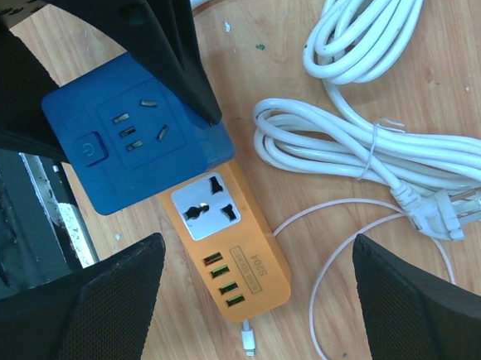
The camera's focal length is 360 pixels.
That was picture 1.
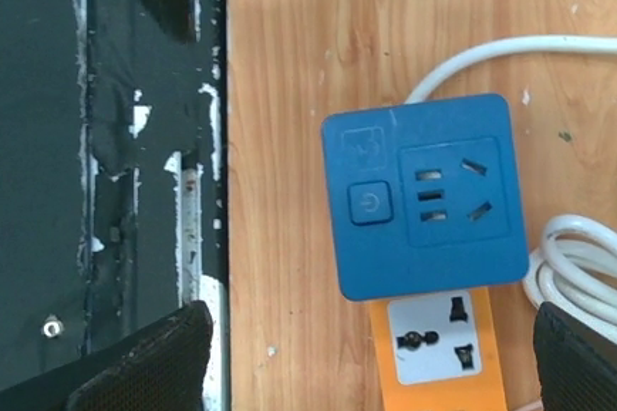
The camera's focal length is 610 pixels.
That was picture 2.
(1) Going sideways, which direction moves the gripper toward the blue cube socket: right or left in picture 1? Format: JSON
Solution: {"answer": "left"}
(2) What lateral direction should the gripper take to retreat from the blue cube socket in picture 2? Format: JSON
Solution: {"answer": "left"}
